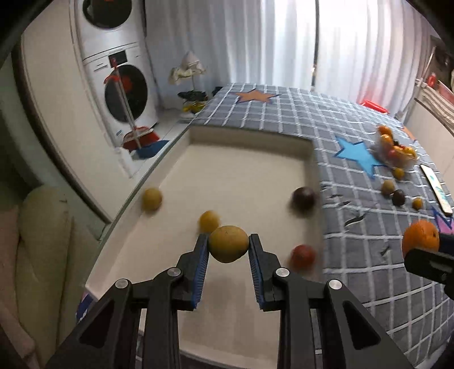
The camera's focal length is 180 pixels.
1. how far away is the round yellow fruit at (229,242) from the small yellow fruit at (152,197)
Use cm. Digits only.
13.1
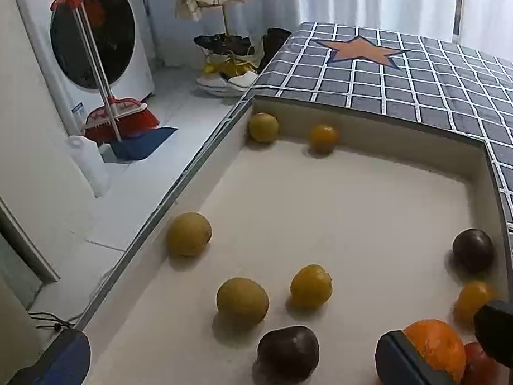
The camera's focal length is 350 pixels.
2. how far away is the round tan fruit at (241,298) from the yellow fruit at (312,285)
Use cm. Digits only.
3.6
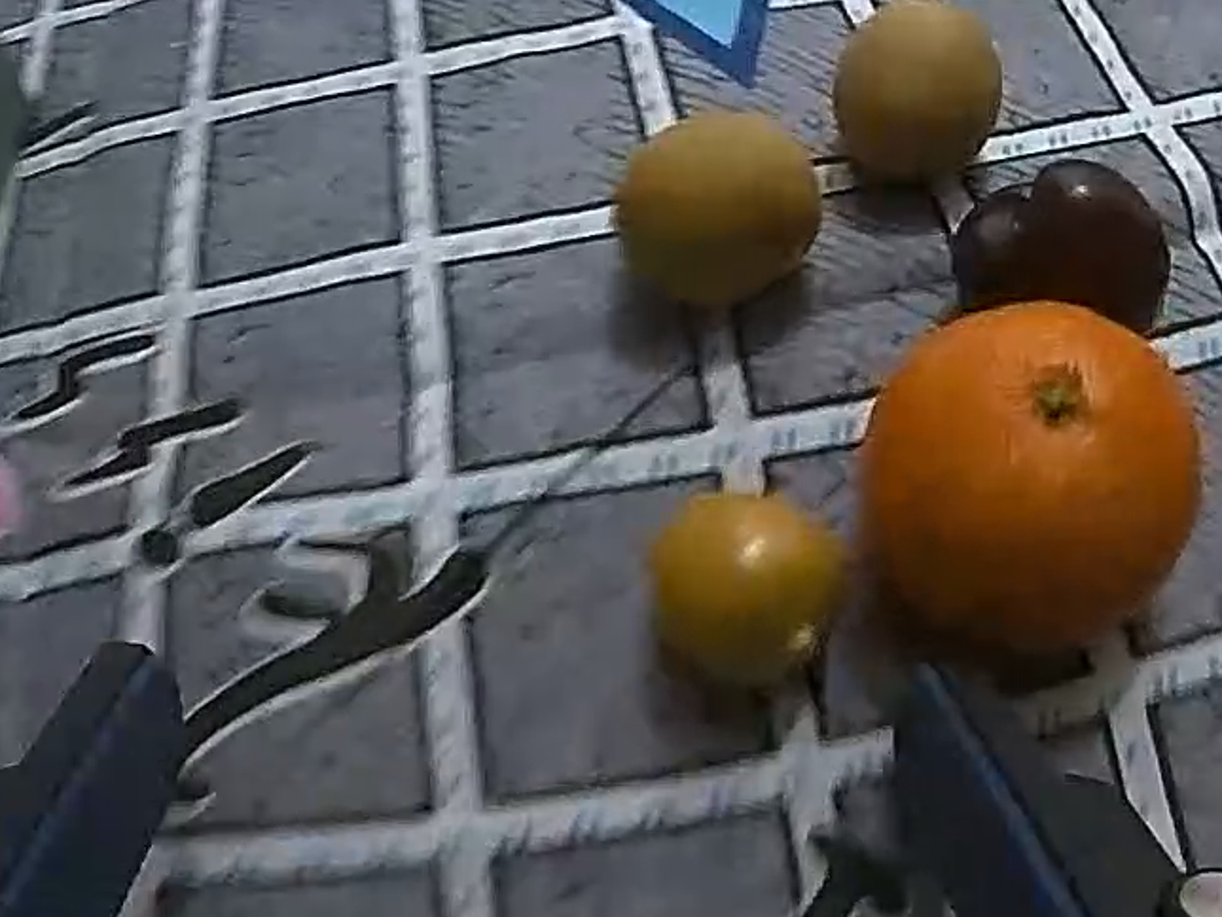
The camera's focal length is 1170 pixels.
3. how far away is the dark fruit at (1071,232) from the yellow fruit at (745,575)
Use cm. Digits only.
5.8
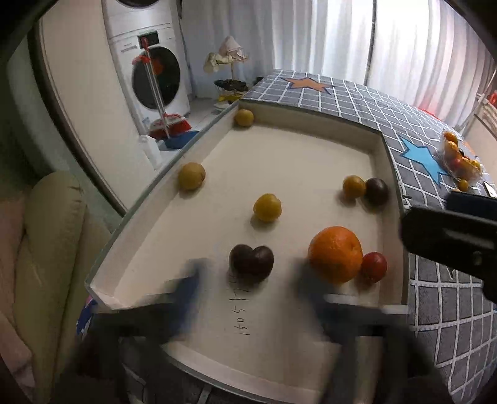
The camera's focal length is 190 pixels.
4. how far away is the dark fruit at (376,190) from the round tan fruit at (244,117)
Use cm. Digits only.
19.0
